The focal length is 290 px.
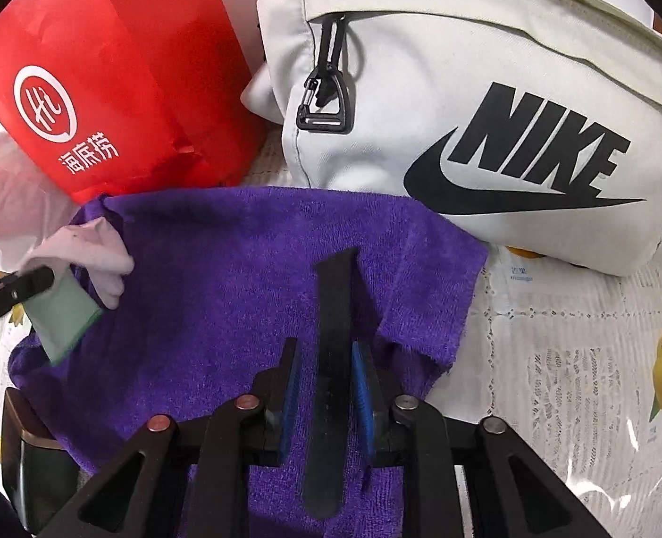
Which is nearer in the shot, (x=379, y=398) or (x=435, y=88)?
(x=379, y=398)

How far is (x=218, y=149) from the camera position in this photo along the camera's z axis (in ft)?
0.615

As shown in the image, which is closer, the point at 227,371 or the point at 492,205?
the point at 492,205

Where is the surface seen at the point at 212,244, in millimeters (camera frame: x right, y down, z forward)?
(-85, -18, 196)

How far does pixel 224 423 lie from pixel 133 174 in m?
0.211

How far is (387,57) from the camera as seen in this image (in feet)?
0.335

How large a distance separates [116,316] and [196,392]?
4.06 inches

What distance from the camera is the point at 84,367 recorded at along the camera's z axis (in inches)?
6.47

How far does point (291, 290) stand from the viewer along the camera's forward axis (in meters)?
0.170

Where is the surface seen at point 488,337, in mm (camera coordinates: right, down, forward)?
(86, 37, 139)

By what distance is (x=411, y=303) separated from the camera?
0.121 meters

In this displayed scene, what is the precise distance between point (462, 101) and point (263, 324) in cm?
15.4

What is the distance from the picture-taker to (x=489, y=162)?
0.363 ft

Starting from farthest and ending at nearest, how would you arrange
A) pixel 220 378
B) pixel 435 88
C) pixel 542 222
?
pixel 220 378 > pixel 542 222 > pixel 435 88

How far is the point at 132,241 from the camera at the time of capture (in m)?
0.214

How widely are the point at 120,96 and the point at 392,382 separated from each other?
20.8 cm

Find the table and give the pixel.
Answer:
[570, 376]

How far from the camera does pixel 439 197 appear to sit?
0.443ft
